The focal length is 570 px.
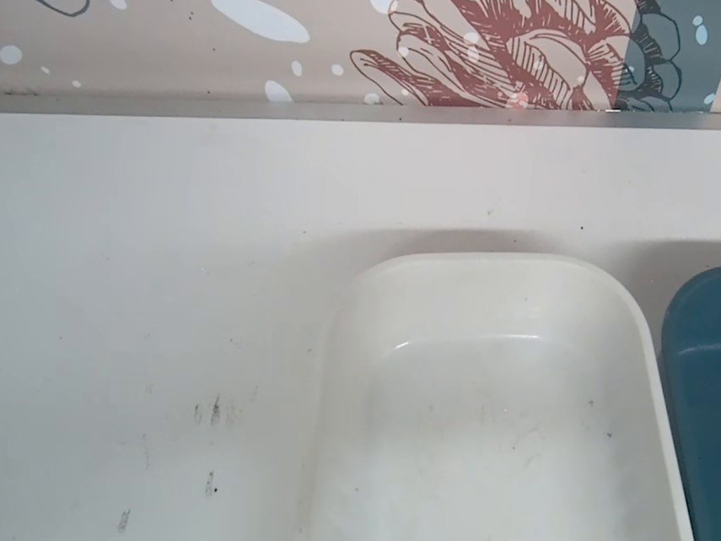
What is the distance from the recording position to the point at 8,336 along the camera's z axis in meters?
0.388

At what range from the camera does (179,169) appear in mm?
445

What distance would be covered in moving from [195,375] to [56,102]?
0.882 feet

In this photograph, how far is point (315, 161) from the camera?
43.5 cm

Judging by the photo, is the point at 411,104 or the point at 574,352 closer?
the point at 574,352

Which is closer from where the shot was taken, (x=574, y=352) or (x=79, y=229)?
(x=574, y=352)

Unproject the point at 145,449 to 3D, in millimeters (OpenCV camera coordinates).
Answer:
(-106, 88, 338)

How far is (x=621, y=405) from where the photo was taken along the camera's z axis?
28.0cm

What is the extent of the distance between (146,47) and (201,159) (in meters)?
0.102

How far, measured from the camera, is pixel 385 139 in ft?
1.445

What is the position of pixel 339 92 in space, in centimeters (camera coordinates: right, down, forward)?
(-1.1, -13.7, 49.0)

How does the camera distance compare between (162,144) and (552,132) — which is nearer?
(552,132)

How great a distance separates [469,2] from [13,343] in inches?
13.87

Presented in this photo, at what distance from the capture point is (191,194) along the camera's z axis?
0.431 meters

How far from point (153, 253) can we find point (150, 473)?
135 millimetres

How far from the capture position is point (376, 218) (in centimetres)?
40.1

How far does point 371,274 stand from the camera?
0.985 feet

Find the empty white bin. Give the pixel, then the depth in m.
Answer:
(494, 292), 0.310 m
